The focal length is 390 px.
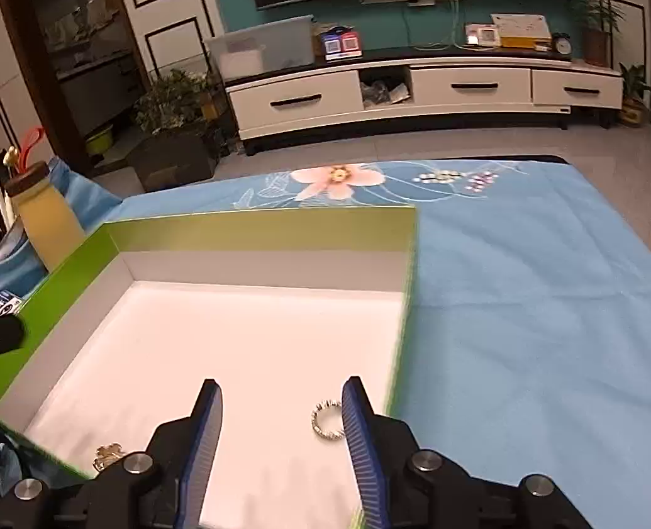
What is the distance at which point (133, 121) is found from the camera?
3247 millimetres

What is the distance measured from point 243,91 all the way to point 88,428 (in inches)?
66.90

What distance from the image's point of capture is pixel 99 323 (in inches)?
12.14

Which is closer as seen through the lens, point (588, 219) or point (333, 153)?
point (588, 219)

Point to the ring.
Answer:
[328, 420]

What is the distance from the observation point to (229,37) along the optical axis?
1.505m

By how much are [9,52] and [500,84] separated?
9.649 feet

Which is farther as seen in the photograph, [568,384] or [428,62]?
[428,62]

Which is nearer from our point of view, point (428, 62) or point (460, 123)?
point (428, 62)

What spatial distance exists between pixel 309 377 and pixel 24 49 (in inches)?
111.78

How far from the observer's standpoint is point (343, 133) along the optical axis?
6.003 feet

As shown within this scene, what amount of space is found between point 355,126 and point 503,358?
1.739 metres

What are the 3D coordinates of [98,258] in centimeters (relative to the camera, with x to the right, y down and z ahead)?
(-20.5, -0.8, 30.9)

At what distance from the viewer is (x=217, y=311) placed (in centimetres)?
30.0

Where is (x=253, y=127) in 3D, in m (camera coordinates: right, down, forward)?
(-0.334, -0.663, 1.758)

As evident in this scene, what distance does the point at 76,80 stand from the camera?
2.439 m

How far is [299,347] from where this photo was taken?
0.258 m

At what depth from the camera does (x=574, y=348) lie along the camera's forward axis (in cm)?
21.6
